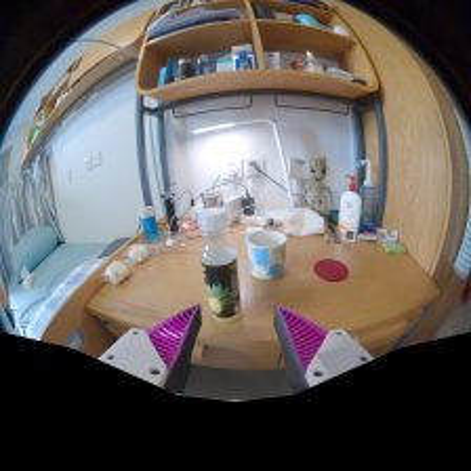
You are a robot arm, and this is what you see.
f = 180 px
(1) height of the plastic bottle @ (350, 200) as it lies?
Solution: Roughly 17.2cm
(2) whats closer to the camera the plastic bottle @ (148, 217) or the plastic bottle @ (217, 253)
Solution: The plastic bottle @ (217, 253)
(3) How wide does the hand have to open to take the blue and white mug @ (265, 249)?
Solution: Roughly 7.4cm
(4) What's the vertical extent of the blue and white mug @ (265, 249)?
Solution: Roughly 9.2cm
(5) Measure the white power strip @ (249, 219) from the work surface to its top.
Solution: Roughly 3.7cm
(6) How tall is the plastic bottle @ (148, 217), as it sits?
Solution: Roughly 12.4cm
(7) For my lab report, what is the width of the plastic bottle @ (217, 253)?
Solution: Roughly 4.8cm
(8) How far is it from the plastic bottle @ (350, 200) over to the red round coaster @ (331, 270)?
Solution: Roughly 25.5cm
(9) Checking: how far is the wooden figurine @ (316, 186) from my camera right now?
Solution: Roughly 58.3cm
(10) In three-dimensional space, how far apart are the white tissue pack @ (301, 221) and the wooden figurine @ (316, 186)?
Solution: Roughly 14.5cm
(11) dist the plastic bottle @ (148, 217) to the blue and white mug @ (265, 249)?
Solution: Roughly 41.1cm
